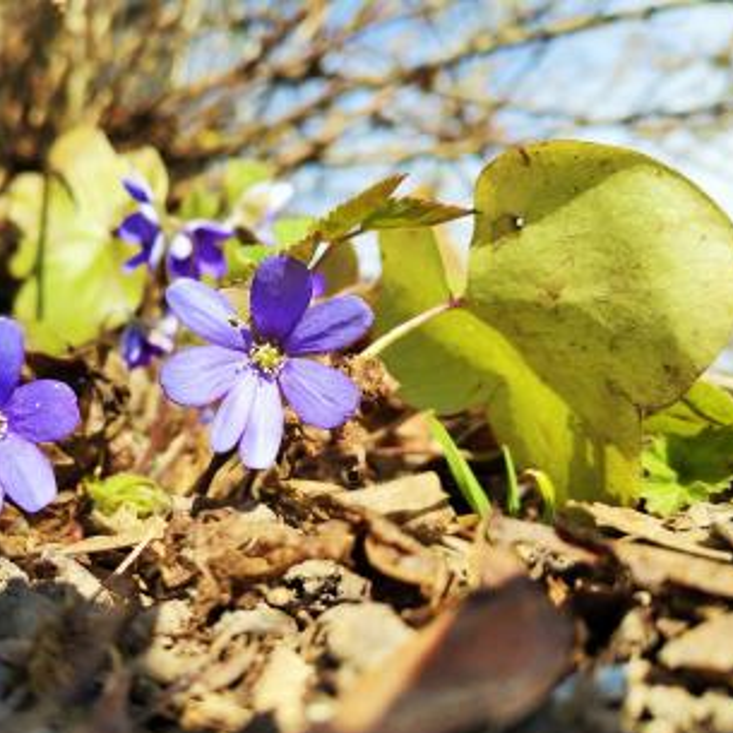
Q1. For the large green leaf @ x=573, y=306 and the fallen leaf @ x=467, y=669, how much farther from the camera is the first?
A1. 6.4 cm.

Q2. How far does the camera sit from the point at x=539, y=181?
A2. 22.1 cm.

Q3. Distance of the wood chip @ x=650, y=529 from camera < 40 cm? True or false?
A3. True.

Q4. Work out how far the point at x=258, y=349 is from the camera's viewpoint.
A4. 21.5 cm.

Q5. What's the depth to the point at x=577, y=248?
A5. 22.2 cm.

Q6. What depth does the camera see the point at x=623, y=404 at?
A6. 22.3 cm.

